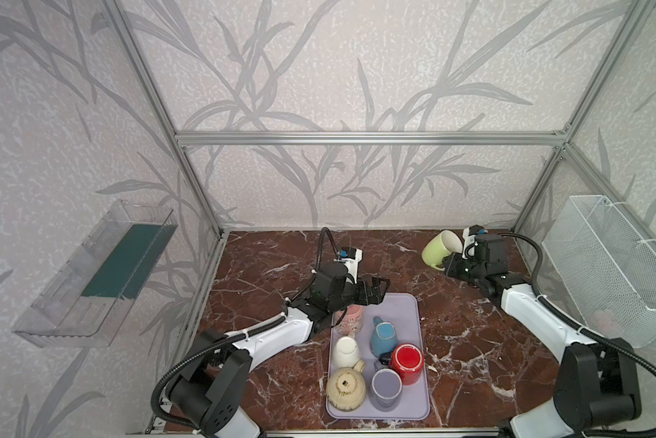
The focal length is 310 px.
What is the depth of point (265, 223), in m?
1.265
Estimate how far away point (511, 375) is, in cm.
88.3
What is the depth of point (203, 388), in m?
0.462
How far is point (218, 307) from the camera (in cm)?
102.9
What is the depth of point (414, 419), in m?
0.803
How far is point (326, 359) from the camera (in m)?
0.900
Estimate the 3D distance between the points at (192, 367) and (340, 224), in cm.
87.6
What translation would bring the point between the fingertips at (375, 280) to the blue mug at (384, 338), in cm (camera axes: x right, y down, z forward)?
2.2, 15.2, -3.0
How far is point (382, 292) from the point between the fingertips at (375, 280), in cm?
7.3
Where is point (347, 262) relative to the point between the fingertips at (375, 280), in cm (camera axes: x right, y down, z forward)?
-7.5, -5.2, -8.4
